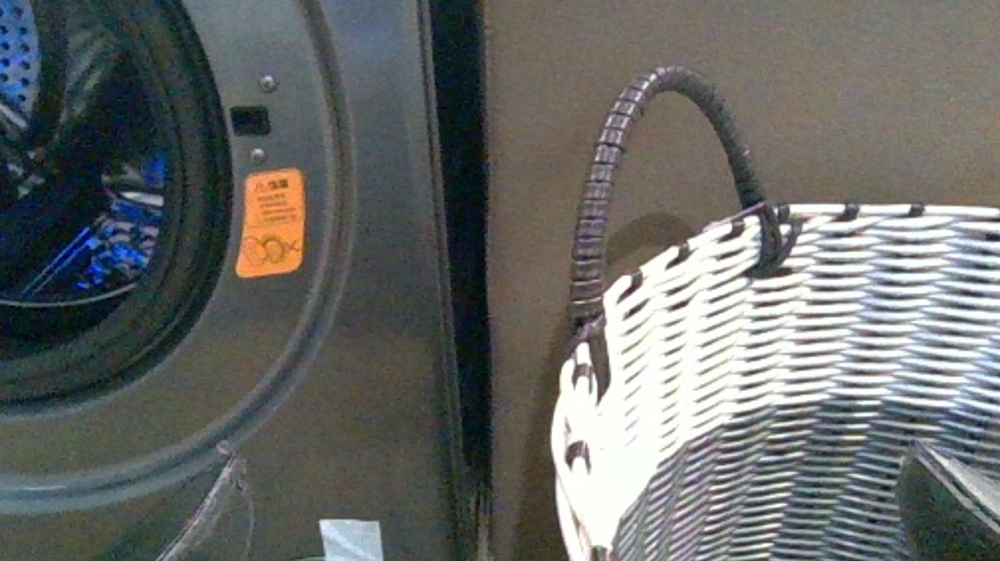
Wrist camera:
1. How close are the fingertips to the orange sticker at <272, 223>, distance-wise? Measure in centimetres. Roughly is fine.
About 34 centimeters
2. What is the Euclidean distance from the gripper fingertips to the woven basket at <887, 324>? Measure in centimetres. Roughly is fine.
About 36 centimeters
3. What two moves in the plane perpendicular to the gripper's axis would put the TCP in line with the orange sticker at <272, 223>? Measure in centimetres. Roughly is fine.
12 centimeters to the left / 11 centimeters down
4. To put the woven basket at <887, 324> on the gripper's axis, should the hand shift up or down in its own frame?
Down
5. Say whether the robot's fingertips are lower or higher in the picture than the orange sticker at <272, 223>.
Lower
